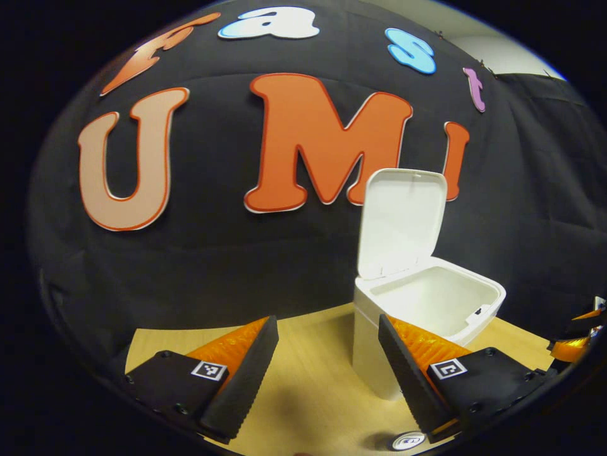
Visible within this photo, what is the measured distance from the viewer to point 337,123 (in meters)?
0.35

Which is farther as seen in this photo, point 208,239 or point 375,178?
point 208,239

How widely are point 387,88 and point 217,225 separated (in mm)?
529

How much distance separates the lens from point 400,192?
28.6 cm

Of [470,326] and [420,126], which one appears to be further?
[420,126]

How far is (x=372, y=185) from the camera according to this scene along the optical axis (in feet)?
0.87

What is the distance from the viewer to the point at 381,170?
0.26 metres

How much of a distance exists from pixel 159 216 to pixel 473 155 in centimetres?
98.6

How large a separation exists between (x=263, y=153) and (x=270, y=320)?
0.31 metres

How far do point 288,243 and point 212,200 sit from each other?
198 millimetres

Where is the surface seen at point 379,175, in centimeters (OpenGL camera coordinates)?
(10.4, 8.4, -26.1)

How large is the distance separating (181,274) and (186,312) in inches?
6.17

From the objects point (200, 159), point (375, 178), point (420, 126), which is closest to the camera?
point (375, 178)

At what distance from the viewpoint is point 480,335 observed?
320mm

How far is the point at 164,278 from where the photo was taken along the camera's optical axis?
40.1 cm

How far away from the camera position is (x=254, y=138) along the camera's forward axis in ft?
1.11

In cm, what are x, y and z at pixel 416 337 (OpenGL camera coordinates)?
(7.0, -8.1, -9.8)

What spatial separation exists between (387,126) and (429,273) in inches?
15.05

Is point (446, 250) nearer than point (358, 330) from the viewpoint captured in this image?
No

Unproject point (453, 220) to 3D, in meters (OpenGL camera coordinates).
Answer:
(0.522, 0.035, -0.567)

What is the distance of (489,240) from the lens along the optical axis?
0.64 meters

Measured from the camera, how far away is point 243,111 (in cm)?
31.1

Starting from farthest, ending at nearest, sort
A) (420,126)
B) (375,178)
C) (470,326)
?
(420,126), (375,178), (470,326)
